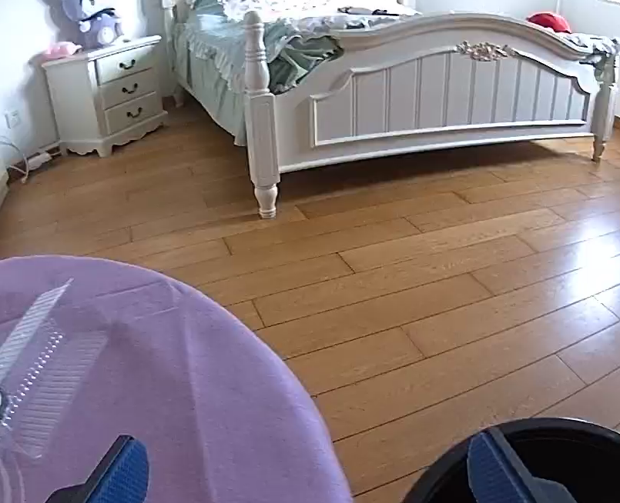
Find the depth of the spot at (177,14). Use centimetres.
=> 293.1
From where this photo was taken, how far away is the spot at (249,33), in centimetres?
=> 133.1
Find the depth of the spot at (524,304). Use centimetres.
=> 117.9
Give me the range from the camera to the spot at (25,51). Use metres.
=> 2.175
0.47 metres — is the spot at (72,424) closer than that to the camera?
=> yes
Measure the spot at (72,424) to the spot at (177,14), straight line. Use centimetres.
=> 332.5
